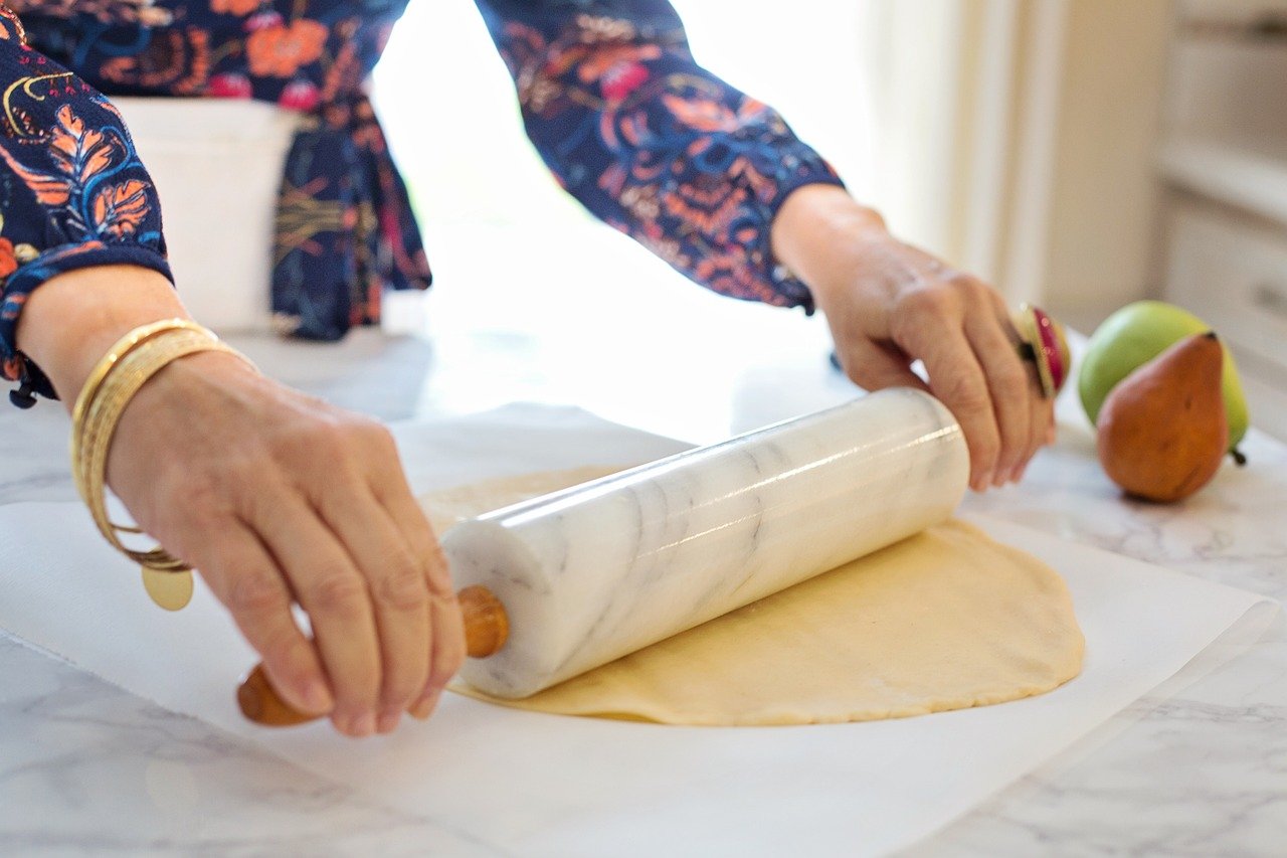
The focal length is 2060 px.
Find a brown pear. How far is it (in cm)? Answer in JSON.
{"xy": [1166, 422], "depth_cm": 92.2}
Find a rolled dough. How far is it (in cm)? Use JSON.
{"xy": [833, 633], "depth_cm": 80.5}
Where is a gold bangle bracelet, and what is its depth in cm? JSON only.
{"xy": [102, 433], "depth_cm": 69.4}
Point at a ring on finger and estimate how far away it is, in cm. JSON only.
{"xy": [1043, 347], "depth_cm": 93.4}
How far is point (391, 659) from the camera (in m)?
0.677
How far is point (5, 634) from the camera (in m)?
0.785
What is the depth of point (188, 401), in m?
0.692
